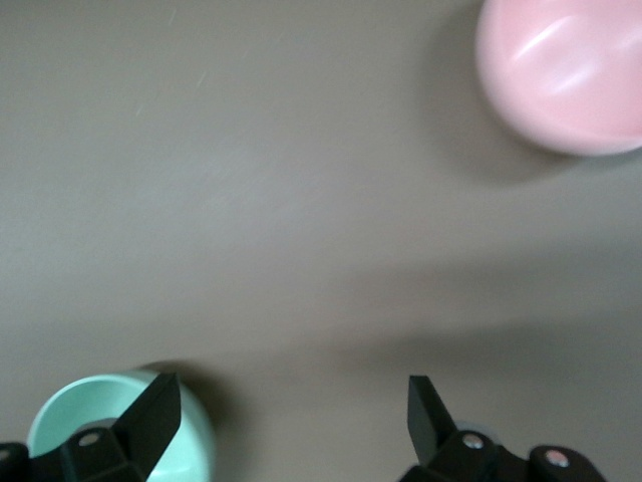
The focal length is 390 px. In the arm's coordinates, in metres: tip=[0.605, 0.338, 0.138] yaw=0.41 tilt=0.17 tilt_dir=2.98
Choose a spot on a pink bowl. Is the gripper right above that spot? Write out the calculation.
Pink bowl: at (567, 74)
Where the gripper would land: (334, 314)
Gap right in the image ~ 0.166 m
Gap up in the image ~ 0.171 m
Image right, in the arm's axes = (cos(yaw), sin(yaw)) = (cos(0.41), sin(0.41)) = (0.917, 0.399)
Image up, in the arm's axes = (-sin(yaw), cos(yaw)) = (-0.399, 0.917)
Move = gap right * image right + gap up * image up = 0.166 * (0.917, 0.399) + 0.171 * (-0.399, 0.917) = (0.084, 0.223) m
Target = tip + move = (0.605, 0.338) + (0.084, 0.223) = (0.689, 0.561) m
Length of the move = sqrt(0.084**2 + 0.223**2) = 0.238 m
Lined up (within 0.02 m)? 0.238 >= 0.02, so no
